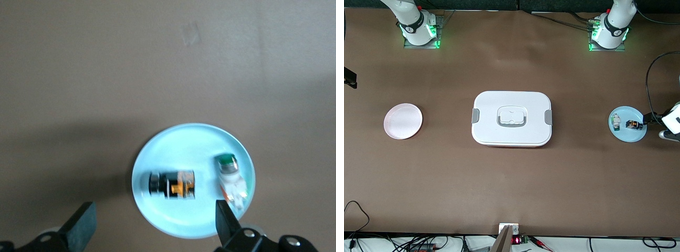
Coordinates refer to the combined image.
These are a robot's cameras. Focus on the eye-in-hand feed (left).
(1) Give the depth of pixel (308, 112) relative to the camera.
A) 30 centimeters B) 7 centimeters C) 14 centimeters
Solution: A)
(2) What's the camera's distance to the spice bottle @ (172, 184)?
A) 156 centimeters B) 89 centimeters C) 51 centimeters D) 29 centimeters
Solution: D)
(3) What is the depth value of pixel (324, 42)?
A) 28 centimeters B) 60 centimeters C) 88 centimeters D) 41 centimeters
Solution: A)
(4) Note to self: check how much farther pixel (226, 53) is from the camera than pixel (59, 242).
A) 34 centimeters B) 19 centimeters
Solution: B)
(5) In the actual world, pixel (70, 215) is how far from the spice bottle @ (172, 184)?
A) 5 centimeters B) 18 centimeters C) 10 centimeters
Solution: B)
(6) So how far away from us is pixel (7, 100) in this picture?
A) 30 centimeters B) 122 centimeters C) 60 centimeters D) 246 centimeters
Solution: A)
(7) Next, the distance between pixel (308, 112) and pixel (252, 176).
A) 13 centimeters B) 6 centimeters
Solution: A)
